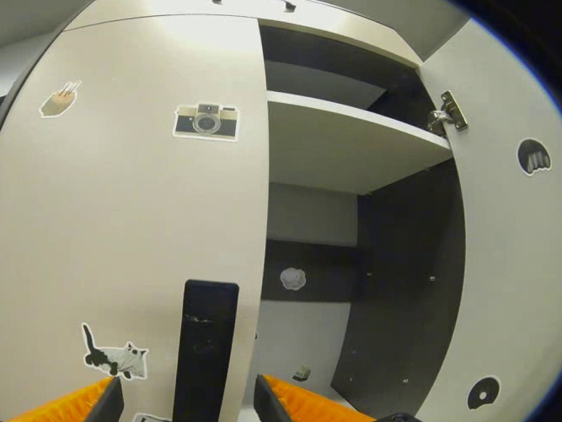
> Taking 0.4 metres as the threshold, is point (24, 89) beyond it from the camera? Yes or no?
no
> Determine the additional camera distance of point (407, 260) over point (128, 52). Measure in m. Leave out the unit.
0.172
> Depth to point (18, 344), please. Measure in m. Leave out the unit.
0.108
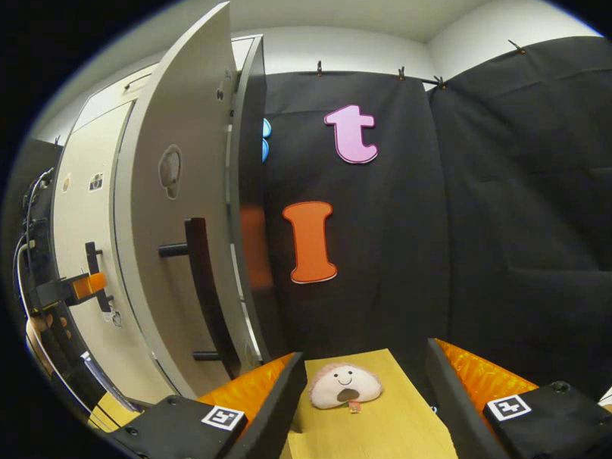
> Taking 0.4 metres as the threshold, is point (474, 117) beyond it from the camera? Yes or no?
yes
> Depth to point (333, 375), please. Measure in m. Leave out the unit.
0.570
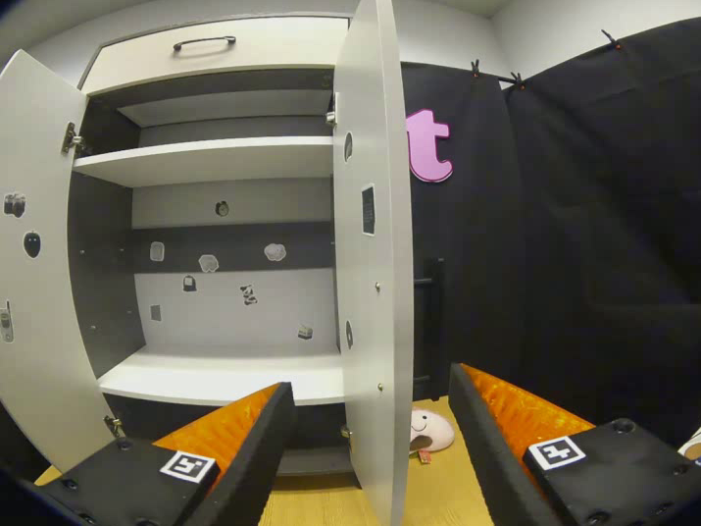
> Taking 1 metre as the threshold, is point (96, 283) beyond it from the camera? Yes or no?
no
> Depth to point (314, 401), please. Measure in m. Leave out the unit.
0.501
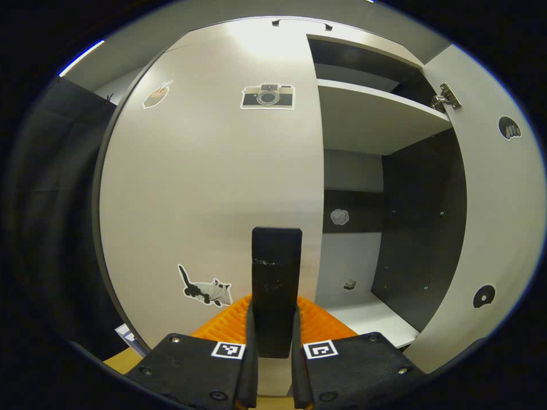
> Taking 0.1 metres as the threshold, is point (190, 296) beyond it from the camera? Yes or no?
yes
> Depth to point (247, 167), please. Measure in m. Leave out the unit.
0.144
